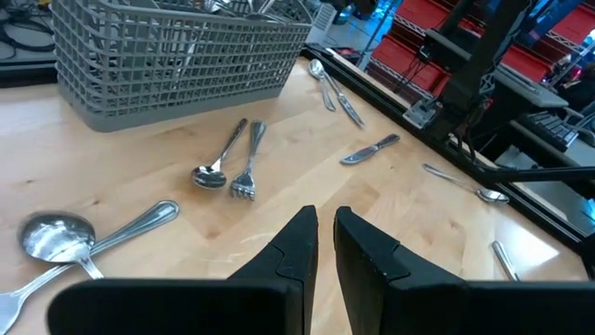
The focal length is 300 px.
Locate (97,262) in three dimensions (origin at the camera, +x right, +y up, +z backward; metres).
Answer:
(-0.150, -0.068, -0.221)

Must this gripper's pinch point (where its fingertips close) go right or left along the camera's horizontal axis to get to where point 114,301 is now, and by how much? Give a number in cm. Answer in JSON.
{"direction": "left", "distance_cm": 3.2}

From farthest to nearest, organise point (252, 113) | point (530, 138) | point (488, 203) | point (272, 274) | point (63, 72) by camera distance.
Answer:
point (530, 138), point (488, 203), point (252, 113), point (63, 72), point (272, 274)

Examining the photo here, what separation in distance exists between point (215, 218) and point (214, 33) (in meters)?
0.21

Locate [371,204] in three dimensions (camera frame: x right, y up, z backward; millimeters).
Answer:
(100, -47, -420)

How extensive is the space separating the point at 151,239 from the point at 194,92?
0.20 m

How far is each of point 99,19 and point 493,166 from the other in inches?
31.66

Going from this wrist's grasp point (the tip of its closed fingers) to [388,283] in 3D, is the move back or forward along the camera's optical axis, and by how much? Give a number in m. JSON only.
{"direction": "back", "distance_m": 0.048}

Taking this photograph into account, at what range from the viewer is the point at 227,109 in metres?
0.44

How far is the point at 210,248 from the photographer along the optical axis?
26.9cm

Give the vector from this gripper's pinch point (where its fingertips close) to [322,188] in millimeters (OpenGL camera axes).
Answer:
(19, -5, -290)

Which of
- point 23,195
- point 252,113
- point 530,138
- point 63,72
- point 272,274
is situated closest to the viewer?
point 272,274

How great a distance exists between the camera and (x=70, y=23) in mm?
275

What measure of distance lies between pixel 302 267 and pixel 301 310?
0.01 meters

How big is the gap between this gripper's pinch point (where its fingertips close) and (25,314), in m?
0.21

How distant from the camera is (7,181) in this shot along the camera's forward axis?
0.24 m

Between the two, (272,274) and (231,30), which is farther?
(231,30)

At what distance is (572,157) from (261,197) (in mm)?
979

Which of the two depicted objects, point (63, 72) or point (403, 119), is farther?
point (403, 119)

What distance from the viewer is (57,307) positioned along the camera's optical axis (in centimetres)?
3.6

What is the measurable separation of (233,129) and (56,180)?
0.21m

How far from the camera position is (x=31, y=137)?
0.27 metres

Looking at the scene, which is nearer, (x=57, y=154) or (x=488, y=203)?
(x=57, y=154)

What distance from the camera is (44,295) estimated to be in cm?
19.4

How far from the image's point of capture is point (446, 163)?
642mm

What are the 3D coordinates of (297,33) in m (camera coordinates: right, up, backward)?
(-0.005, 0.212, -0.467)

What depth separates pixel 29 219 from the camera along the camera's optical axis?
0.729 ft
